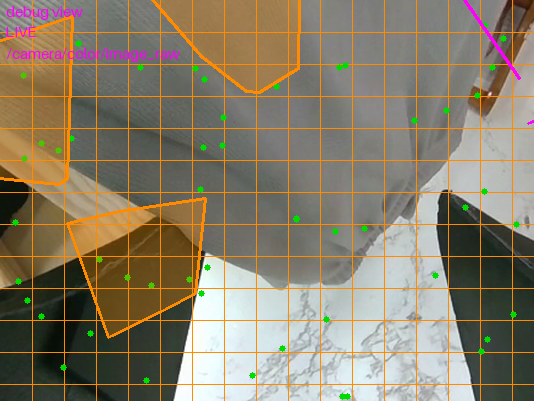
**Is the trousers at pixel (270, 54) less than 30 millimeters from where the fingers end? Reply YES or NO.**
NO

